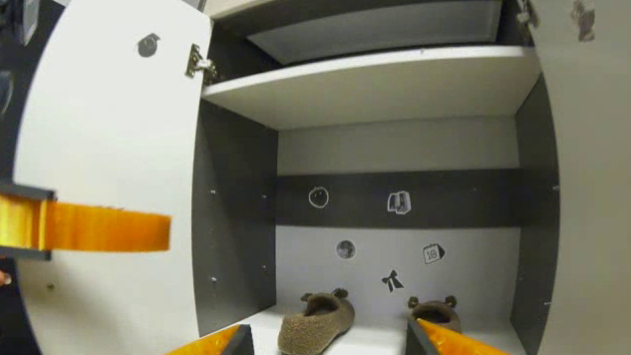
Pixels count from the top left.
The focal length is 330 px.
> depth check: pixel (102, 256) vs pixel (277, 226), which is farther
Pixel (277, 226)
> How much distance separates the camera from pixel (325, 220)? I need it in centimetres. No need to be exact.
64 cm
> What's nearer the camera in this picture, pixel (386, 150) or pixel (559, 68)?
Pixel (559, 68)
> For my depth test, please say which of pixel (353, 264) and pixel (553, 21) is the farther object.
Pixel (353, 264)
